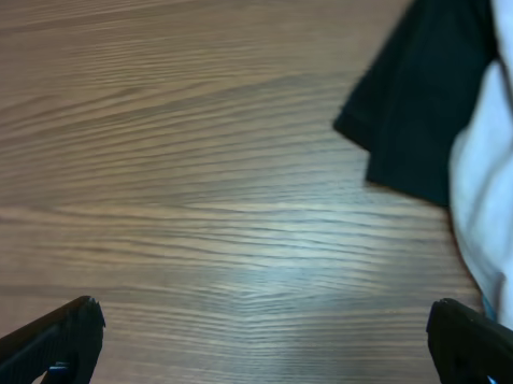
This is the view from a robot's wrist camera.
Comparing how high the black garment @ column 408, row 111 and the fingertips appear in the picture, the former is higher.
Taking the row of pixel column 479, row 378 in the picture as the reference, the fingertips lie above it.
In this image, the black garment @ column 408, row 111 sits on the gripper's right.
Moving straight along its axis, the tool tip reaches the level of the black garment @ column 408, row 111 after 21 centimeters.
